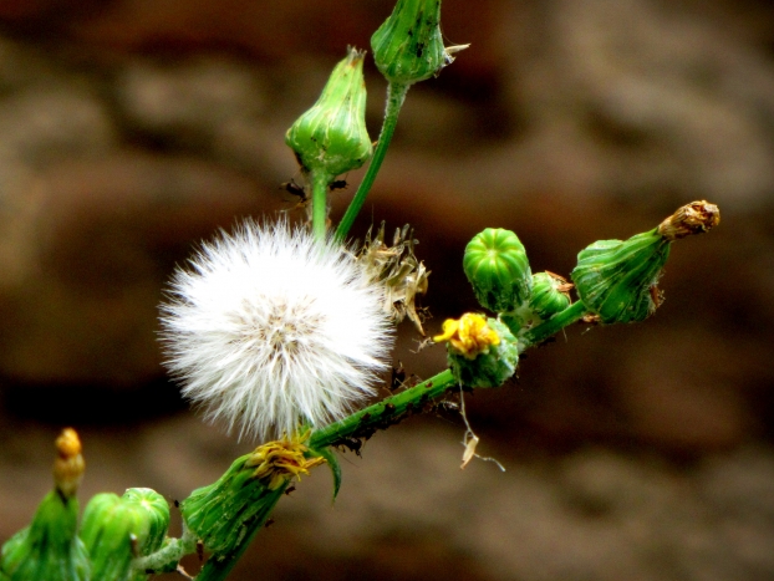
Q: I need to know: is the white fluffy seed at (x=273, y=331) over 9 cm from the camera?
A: yes
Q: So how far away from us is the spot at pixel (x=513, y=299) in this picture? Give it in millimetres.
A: 137
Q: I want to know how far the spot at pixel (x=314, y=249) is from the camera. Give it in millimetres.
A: 148
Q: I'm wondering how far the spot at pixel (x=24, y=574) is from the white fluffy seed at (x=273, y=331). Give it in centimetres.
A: 3.8
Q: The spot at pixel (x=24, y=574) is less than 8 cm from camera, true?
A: no
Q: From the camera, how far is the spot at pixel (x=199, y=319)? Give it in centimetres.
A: 14.8
